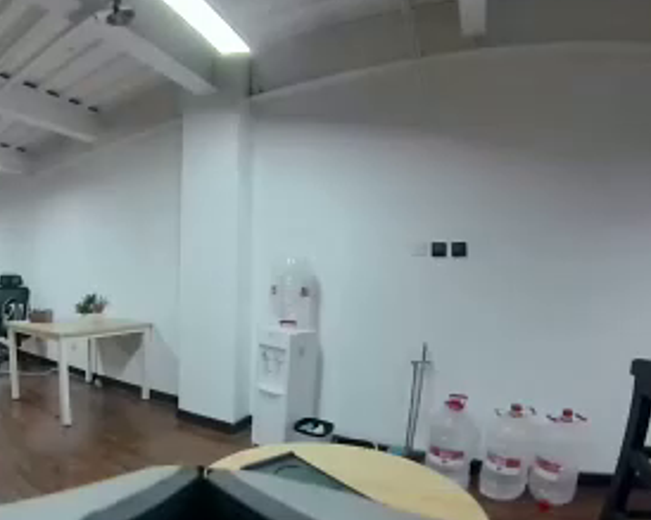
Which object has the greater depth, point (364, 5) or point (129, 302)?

point (129, 302)

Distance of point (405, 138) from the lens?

7.2ft

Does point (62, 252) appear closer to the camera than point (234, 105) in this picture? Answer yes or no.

no

